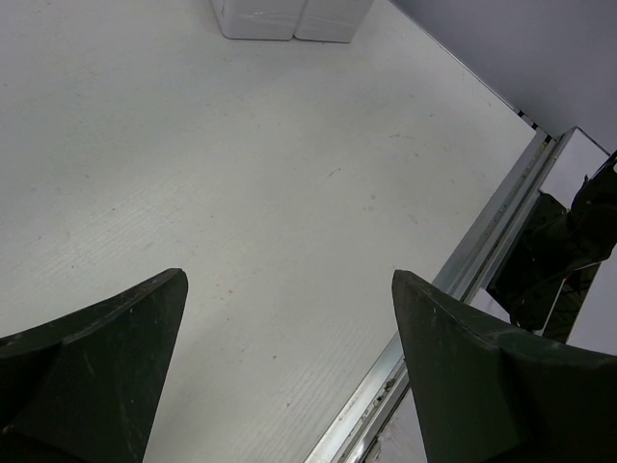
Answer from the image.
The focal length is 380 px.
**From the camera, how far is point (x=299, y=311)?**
335 mm

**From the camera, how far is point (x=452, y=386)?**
91 mm

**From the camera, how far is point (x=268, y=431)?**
287 mm

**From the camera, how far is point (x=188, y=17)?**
444 mm

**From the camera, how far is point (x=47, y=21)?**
378 mm

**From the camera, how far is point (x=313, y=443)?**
294 mm

